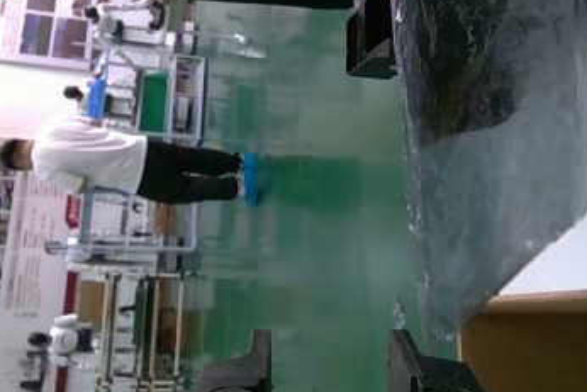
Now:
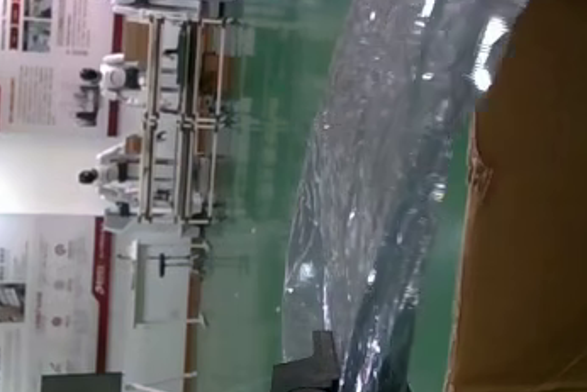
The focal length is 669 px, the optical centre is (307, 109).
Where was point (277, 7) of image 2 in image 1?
[236, 256]
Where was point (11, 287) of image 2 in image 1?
out of view
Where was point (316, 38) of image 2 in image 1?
[276, 285]
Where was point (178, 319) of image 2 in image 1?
out of view
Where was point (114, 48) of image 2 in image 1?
[66, 308]
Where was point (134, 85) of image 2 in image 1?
[87, 348]
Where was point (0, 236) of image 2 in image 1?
out of view
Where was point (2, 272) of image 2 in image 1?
out of view
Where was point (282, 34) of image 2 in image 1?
[242, 284]
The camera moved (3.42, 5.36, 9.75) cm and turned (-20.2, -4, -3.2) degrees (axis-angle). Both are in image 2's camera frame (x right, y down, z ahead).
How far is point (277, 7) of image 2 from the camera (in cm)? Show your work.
Match in image 1: (236, 256)
Lens distortion: small
Without the rotation = (236, 256) rotated by (20.2, 4, 3.2) degrees = (283, 14)
Disparity in y = 14 - 7 = 7 px, too small to triangulate
Estimated depth ≈ 453.5 cm
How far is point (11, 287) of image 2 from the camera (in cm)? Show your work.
Match in image 1: out of view, so can't triangulate
Estimated depth ≈ 611.6 cm
